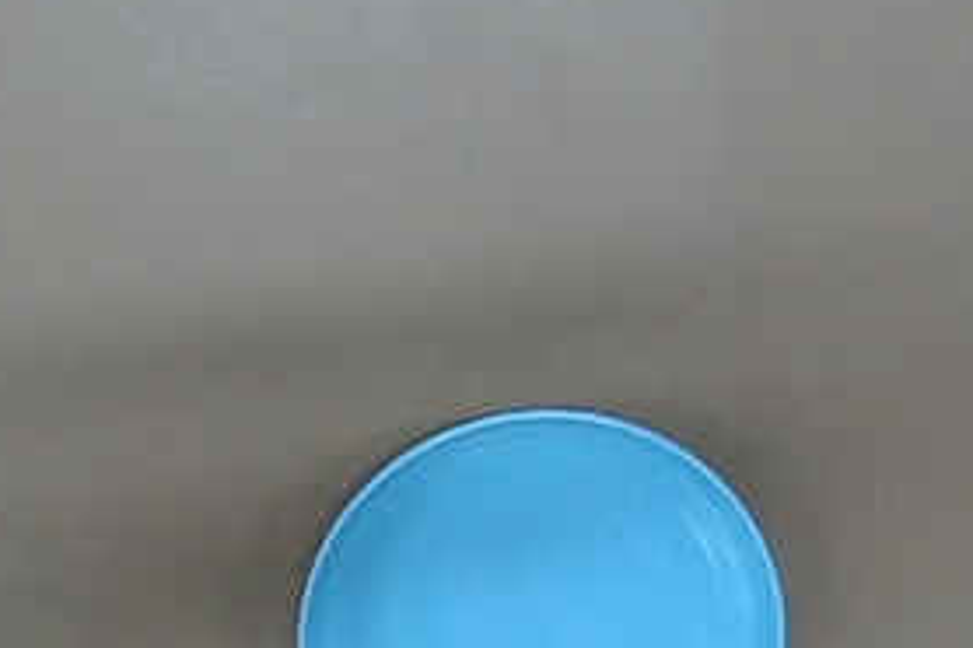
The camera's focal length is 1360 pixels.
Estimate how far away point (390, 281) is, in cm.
54.7
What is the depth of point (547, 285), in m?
0.549
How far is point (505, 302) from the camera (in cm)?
55.0
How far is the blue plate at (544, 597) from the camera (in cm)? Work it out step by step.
Actual size ≈ 19.5 cm
Edges: (302, 639), (782, 639)
Size in the image = 782 - 302 = 480 px
Distance = focal length * actual size / size in the image = 1360 * 19.5 / 480 = 55.2 cm
